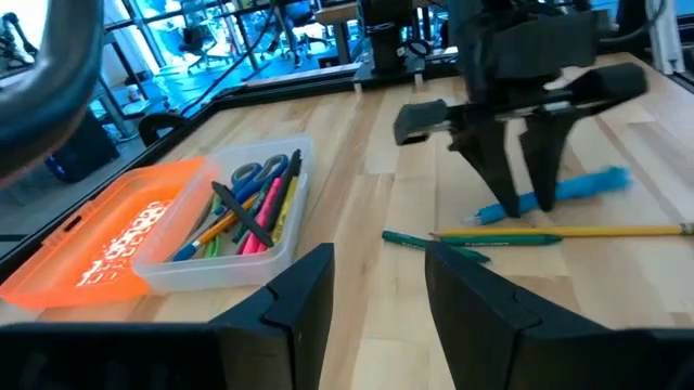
range to the blue marker near [574, 186] from gripper tips (cm):
26.1
